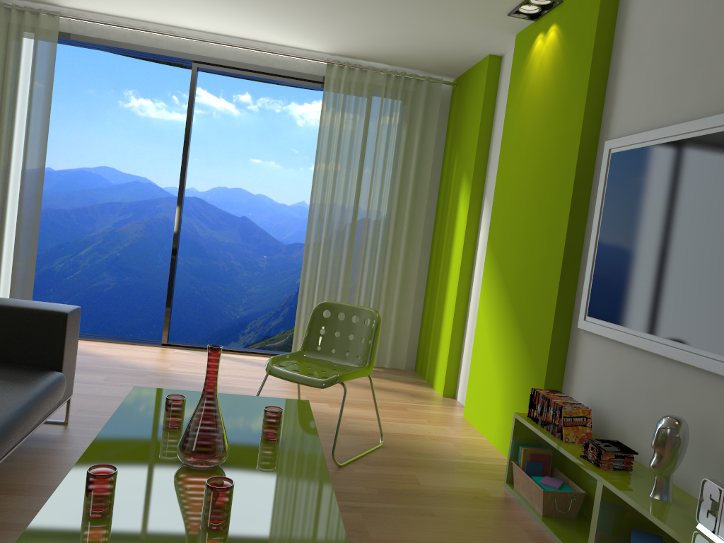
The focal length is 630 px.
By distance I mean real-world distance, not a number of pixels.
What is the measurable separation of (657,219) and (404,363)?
325cm

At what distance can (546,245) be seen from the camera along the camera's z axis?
342 centimetres

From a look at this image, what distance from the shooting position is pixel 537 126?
3.72 metres

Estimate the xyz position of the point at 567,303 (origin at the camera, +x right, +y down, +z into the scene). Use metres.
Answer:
(1.06, 0.17, 3.25)

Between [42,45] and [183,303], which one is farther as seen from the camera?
[183,303]

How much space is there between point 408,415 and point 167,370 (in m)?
1.79

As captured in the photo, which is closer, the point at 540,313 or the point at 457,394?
the point at 540,313

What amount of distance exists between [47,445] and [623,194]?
292 cm

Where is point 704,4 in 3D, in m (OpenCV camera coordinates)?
(1.38, -1.07, 2.52)

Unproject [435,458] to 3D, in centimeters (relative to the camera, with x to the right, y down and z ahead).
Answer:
(40, 103, 344)

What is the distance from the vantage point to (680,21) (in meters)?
2.66

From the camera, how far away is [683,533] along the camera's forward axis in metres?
1.93

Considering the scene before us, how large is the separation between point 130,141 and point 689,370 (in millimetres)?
10322

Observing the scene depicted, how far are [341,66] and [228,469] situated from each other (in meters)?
4.03

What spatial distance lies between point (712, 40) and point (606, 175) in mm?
760

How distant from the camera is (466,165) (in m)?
4.96

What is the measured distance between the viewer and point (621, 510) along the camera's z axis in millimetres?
2357

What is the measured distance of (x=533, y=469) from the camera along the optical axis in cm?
305

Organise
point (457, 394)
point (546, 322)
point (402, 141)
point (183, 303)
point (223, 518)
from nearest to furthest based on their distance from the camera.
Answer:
point (223, 518)
point (546, 322)
point (457, 394)
point (402, 141)
point (183, 303)

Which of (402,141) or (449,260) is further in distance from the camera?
(402,141)

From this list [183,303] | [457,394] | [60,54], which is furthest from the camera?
[183,303]

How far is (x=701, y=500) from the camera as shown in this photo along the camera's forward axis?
200 cm

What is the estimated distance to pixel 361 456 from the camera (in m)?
3.32
